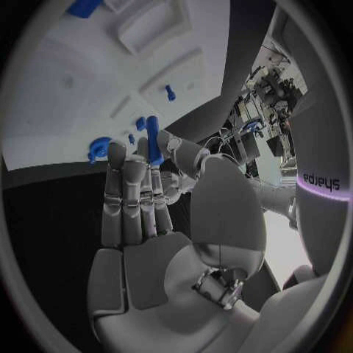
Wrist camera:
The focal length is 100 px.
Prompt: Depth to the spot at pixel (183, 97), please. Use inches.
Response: 8 inches

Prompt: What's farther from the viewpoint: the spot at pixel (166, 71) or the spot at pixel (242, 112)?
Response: the spot at pixel (242, 112)

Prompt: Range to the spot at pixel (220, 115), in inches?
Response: 15 inches

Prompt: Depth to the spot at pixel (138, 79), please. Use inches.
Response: 4 inches

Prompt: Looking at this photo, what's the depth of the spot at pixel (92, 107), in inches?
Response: 4 inches

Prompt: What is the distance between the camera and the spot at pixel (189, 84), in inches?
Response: 6 inches

